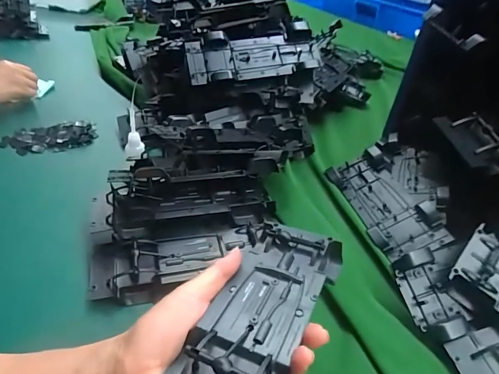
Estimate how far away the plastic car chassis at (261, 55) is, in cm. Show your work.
Edges: (186, 59), (317, 45)
Actual size ~ 19.2 cm
Size in the image = sqrt((317 - 186)**2 + (59 - 45)**2) = 132 px
Focal length ~ 370 px
Distance from the camera = focal length * actual size / size in the image = 370 * 19.2 / 132 = 53.8 cm
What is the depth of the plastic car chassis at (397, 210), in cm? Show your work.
Edges: (369, 147), (434, 251)
Actual size ~ 16.1 cm
Size in the image = sqrt((434 - 369)**2 + (251 - 147)**2) = 123 px
Distance from the camera = focal length * actual size / size in the image = 370 * 16.1 / 123 = 48.4 cm
